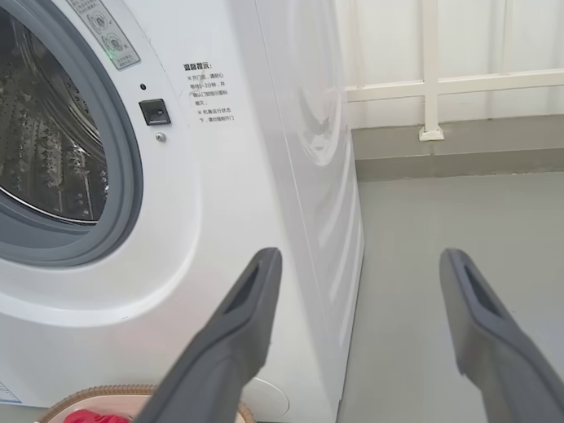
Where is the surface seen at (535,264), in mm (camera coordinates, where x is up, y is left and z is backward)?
(-102, -475, -687)

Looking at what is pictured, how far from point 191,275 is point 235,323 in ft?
1.16

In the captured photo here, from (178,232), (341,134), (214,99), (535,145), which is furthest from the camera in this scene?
(535,145)

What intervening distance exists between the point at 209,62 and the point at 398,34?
2.724 ft

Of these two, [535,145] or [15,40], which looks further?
[535,145]

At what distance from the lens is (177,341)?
0.48 m

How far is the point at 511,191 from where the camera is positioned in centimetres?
90.7

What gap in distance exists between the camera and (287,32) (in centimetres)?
37.3

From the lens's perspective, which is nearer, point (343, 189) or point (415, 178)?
point (343, 189)

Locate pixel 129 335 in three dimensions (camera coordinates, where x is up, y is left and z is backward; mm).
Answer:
(-143, 173, -498)

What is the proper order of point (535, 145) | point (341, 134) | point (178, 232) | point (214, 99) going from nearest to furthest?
point (214, 99), point (178, 232), point (341, 134), point (535, 145)

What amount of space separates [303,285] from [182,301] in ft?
0.43

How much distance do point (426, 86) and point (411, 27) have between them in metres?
0.15

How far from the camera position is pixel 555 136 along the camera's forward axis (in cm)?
93.8

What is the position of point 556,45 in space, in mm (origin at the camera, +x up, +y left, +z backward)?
(425, -696, -896)

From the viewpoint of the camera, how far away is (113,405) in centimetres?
52.2

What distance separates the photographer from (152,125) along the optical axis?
35.4 cm

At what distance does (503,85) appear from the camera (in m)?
0.93

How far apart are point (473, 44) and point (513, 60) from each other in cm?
11.6

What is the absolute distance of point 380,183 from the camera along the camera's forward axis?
107.5 cm

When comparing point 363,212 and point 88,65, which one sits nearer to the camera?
point 88,65

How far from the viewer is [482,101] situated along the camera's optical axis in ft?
3.47

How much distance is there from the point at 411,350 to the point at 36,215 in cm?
55.3
